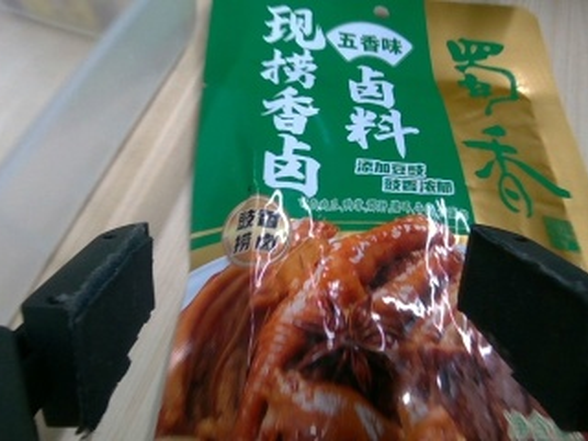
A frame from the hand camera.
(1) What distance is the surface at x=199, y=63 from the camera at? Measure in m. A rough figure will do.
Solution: 0.18 m
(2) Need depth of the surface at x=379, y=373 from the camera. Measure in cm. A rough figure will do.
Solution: 12 cm
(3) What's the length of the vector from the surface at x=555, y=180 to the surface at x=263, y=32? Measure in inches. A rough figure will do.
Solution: 5 in
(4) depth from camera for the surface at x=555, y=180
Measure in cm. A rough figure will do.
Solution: 17 cm
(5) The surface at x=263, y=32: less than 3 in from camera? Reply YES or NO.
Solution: NO
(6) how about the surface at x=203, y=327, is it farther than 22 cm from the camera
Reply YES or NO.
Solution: NO
